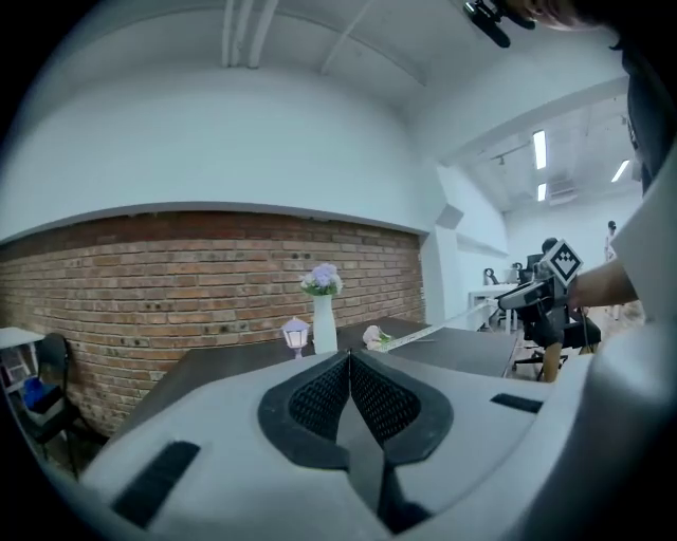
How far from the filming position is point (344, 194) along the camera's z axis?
889mm

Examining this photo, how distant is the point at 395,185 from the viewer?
1.129 meters

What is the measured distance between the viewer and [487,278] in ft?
7.771

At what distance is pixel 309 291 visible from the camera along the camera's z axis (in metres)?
0.582

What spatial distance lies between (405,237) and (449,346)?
996 millimetres

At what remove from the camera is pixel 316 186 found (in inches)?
31.91

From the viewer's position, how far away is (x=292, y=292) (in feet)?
2.724

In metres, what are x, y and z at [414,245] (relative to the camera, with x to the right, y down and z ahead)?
(0.637, -0.231, 1.358)

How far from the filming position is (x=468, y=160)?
209.5cm

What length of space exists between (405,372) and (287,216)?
3.057 feet

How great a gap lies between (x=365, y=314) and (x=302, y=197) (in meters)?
0.808

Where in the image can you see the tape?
(420,334)

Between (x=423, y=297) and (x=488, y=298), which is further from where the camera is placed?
(x=488, y=298)

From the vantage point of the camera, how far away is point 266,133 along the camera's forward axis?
68.7cm

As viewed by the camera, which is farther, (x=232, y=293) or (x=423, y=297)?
(x=423, y=297)

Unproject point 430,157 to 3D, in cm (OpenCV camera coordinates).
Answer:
(82.8, -108.5, 122.6)

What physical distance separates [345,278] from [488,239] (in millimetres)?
2984

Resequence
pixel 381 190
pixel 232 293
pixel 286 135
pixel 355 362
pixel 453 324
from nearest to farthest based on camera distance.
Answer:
pixel 355 362
pixel 232 293
pixel 286 135
pixel 381 190
pixel 453 324
